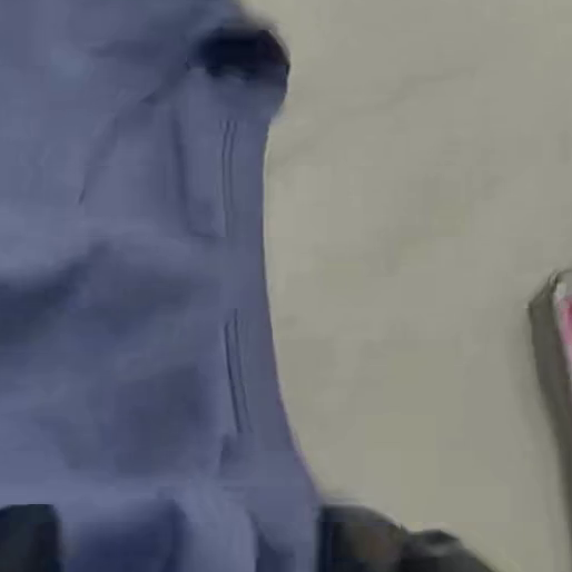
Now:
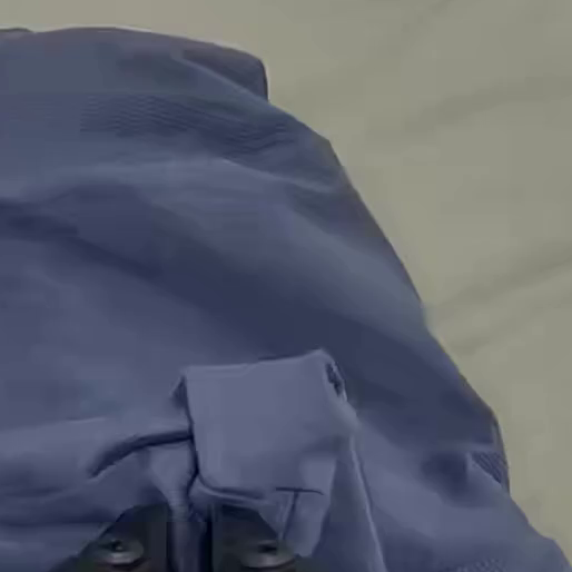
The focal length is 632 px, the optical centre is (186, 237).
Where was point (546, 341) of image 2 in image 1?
[290, 4]
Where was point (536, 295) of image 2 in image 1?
out of view
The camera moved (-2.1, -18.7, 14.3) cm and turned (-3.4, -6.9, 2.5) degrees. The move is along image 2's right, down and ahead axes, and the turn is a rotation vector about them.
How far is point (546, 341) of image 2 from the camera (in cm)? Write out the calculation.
Match in image 1: (290, 4)
Lens distortion: too large to triangulate
Depth ≈ 17.7 cm
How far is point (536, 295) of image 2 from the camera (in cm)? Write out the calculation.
Match in image 1: out of view, so can't triangulate
Depth ≈ 18.7 cm
